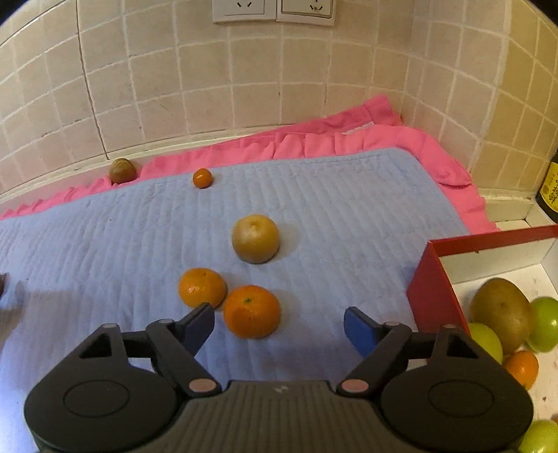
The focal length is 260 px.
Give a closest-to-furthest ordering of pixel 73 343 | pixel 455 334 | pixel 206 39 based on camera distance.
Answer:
pixel 455 334 < pixel 73 343 < pixel 206 39

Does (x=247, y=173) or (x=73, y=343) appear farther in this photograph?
(x=247, y=173)

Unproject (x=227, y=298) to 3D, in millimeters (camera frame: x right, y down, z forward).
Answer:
(-39, 39, 184)

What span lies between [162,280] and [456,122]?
0.397 meters

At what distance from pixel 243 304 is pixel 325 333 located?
65 millimetres

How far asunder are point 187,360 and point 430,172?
13.40 inches

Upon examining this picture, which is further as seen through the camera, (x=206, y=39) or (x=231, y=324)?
(x=206, y=39)

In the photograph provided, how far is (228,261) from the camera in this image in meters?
0.230

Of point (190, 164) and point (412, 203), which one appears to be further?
point (190, 164)

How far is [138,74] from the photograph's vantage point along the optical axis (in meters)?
0.266

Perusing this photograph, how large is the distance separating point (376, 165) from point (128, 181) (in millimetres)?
362

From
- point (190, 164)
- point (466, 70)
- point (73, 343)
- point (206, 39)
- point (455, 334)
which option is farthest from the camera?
point (190, 164)

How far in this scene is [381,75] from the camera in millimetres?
331

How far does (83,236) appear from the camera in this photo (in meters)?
0.248

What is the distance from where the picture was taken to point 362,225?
0.859 ft

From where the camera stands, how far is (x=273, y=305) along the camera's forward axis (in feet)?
0.580

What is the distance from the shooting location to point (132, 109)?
0.987ft

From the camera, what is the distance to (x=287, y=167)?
1.098 feet

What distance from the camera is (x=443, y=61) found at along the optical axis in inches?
9.54

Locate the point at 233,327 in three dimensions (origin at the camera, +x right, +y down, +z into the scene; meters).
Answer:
(-0.034, 0.057, 0.172)

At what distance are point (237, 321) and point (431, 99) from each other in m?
0.390

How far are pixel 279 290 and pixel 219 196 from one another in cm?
14.5

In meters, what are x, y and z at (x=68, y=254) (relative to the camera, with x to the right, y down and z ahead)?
(-0.248, 0.011, 0.228)
